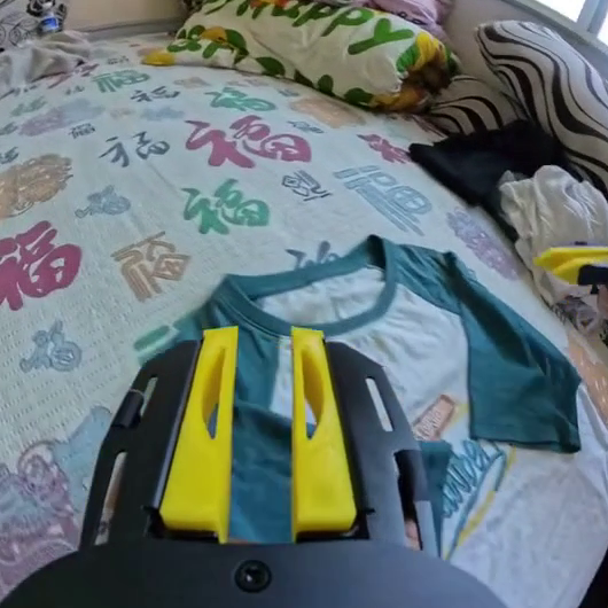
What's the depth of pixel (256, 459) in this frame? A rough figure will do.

Somewhere near 22 cm.

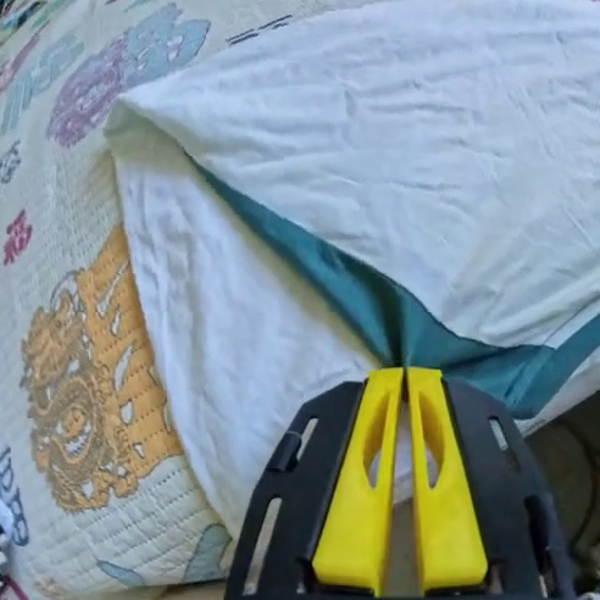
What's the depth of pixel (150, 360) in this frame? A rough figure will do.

Somewhere near 20 cm.

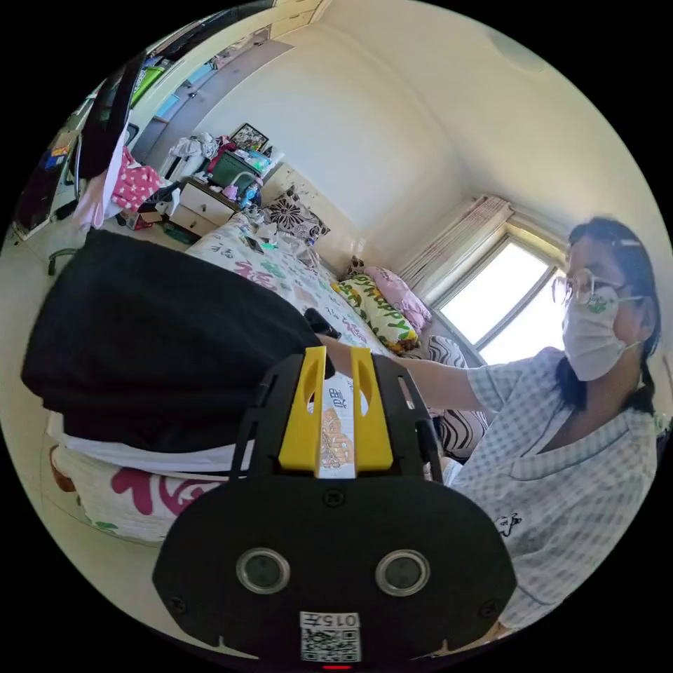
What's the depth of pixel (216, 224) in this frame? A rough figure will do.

Somewhere near 117 cm.

